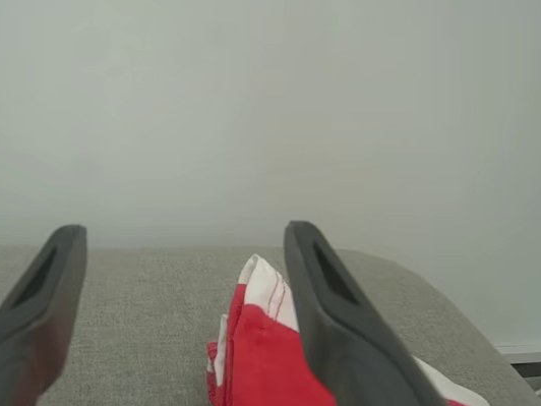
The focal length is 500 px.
Please give distance of pixel (207, 207) from pixel (471, 178). Use cm. Just the number.
Answer:
29.7
Please give distance of pixel (396, 5) from pixel (414, 226). Use cm. Just the number.
Answer:
25.7
Please give distance of pixel (423, 203) from pixel (61, 198). Use cm. Just the number.
Answer:
39.2
From this vantage point, how far off is pixel (396, 5)? Use cm. Just the number.
Answer:
45.5
